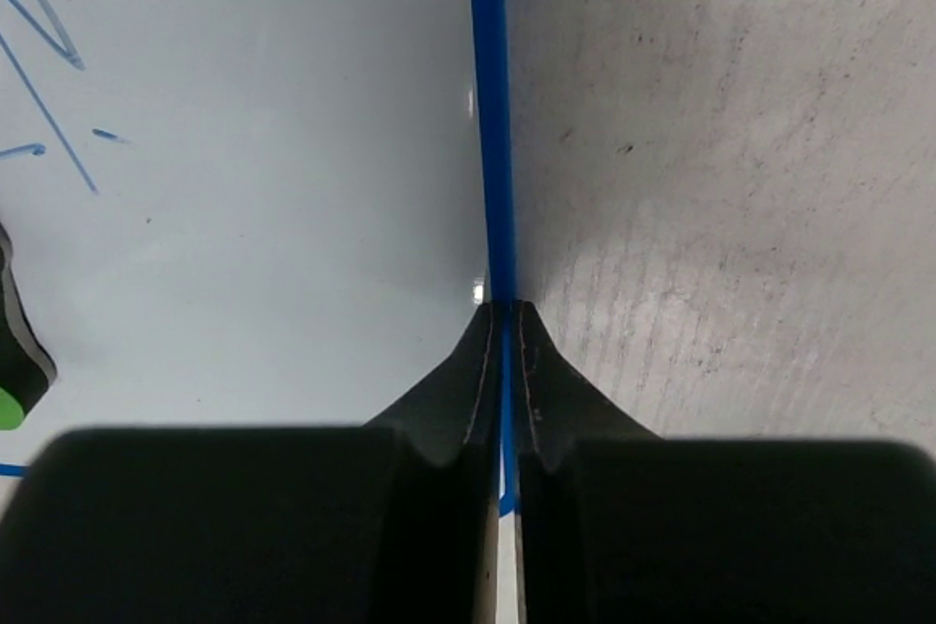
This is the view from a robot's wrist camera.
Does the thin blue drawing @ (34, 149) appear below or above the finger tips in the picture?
In the picture, the thin blue drawing @ (34, 149) is above the finger tips.

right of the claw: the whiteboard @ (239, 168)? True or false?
False.

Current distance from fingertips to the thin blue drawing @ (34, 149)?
The gap between the jaw tips and the thin blue drawing @ (34, 149) is about 11.6 cm.

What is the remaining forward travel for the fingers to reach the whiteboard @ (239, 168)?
The approach depth from the fingertips to the whiteboard @ (239, 168) is about 2.0 cm.

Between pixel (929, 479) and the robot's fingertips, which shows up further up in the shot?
The robot's fingertips are further up in the shot.

